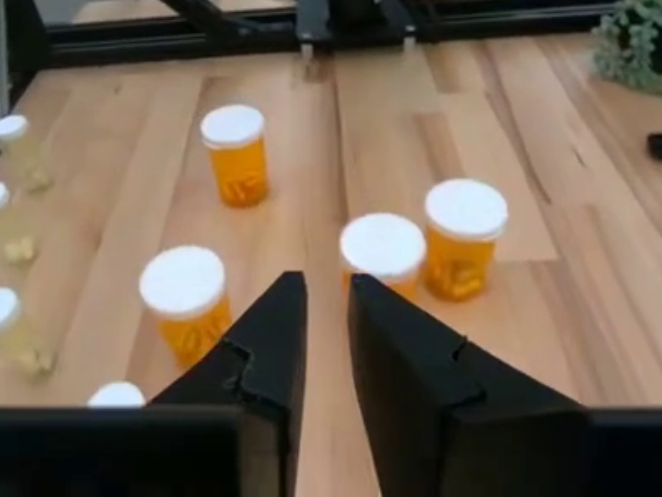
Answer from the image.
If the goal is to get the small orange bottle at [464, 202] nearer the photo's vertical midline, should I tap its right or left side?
right

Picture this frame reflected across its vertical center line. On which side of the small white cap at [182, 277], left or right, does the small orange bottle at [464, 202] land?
left

